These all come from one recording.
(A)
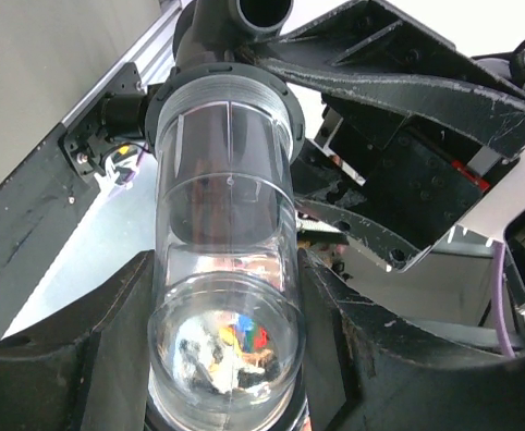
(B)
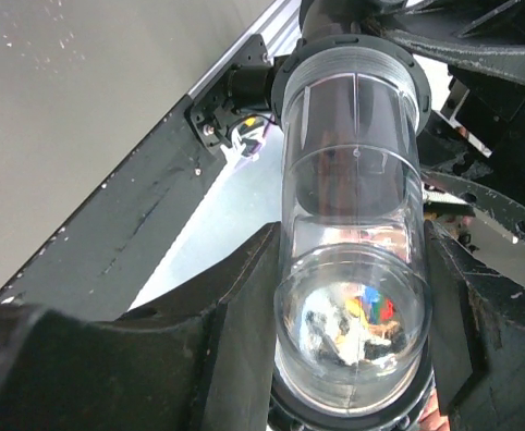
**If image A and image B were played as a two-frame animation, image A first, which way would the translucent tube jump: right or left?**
Right.

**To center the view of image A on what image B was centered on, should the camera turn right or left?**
Left.

